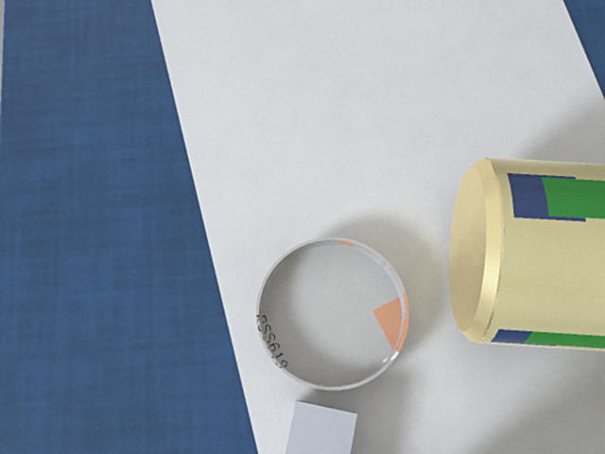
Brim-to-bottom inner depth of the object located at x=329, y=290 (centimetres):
1.0 cm
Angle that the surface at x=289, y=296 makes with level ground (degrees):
0 deg
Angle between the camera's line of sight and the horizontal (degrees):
76 deg
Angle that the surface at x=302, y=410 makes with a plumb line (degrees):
90 deg
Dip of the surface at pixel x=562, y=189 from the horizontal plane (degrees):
26 deg
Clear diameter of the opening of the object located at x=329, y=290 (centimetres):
6.4 cm
